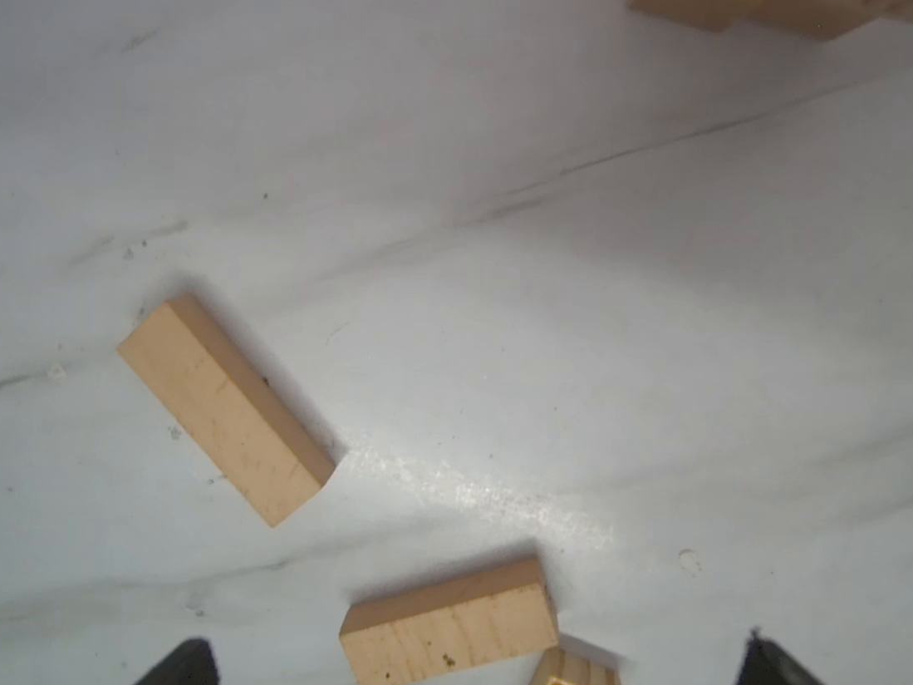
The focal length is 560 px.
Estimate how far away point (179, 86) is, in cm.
17.3
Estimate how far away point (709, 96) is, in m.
0.162
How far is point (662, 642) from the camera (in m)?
0.205
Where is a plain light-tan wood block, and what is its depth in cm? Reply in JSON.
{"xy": [180, 352], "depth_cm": 17.8}
